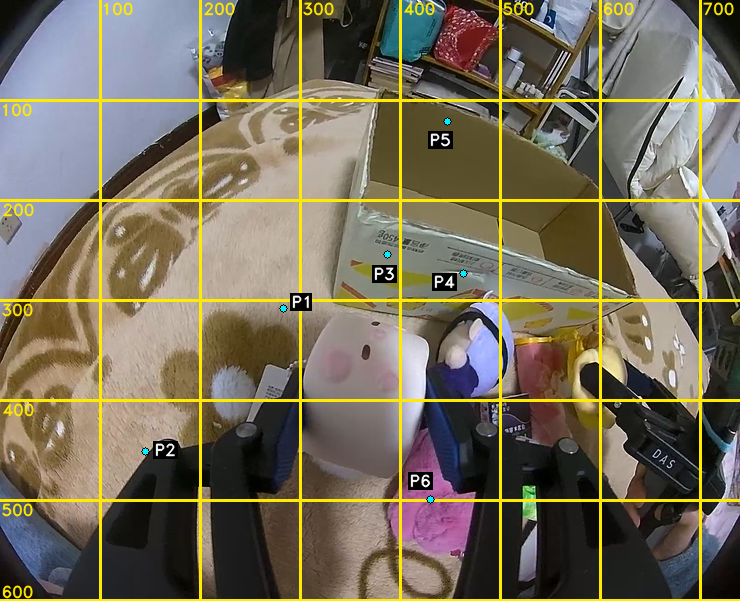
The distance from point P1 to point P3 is 10.1cm.
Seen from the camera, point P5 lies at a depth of 19.8cm.
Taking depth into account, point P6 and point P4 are 13.8cm apart.
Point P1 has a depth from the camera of 20.8cm.
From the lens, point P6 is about 14.0cm away.
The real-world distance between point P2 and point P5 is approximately 34.3cm.
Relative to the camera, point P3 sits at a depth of 14.5cm.
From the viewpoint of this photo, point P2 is 13.1cm away.
